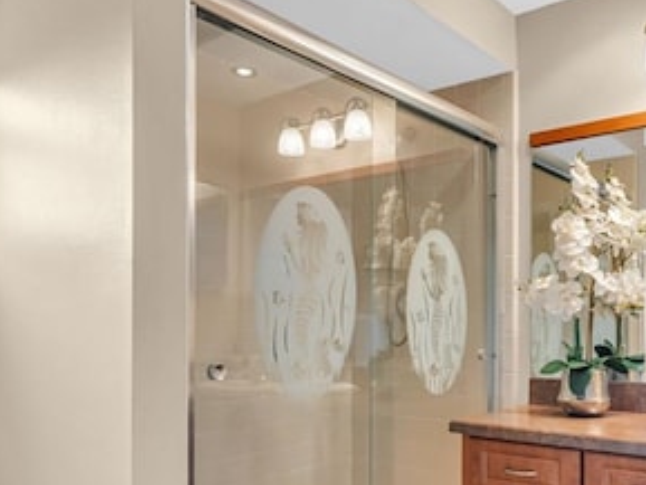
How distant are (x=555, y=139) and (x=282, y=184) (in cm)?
118

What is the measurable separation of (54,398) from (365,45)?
174 centimetres

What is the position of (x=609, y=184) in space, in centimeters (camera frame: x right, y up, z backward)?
(106, 21, -244)

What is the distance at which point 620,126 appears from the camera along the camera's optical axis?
8.23 ft

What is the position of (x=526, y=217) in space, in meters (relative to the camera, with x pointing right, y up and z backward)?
(0.86, 0.10, -2.79)

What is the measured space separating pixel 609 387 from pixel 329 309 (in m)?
1.12

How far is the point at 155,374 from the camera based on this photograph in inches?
58.7

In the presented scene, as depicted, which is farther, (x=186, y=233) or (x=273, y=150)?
(x=273, y=150)

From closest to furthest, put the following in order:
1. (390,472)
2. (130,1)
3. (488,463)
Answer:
(130,1) < (488,463) < (390,472)

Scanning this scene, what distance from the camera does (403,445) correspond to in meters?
2.55

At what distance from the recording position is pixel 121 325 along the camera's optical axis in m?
1.50

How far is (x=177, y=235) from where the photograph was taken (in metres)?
1.57

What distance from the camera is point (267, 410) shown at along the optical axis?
2233 mm

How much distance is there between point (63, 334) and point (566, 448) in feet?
4.66

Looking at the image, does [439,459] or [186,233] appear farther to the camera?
[439,459]

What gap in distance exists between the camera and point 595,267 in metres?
2.32

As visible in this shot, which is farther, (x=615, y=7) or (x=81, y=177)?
(x=615, y=7)

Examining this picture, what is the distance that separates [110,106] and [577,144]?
181 centimetres

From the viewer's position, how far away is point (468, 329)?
8.89 ft

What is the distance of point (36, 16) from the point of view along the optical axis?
1.88 metres

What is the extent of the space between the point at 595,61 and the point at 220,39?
5.03 ft

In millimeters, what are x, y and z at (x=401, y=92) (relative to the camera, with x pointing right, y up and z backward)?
(287, 516, -2442)

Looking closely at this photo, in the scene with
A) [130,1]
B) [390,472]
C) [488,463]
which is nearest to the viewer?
[130,1]
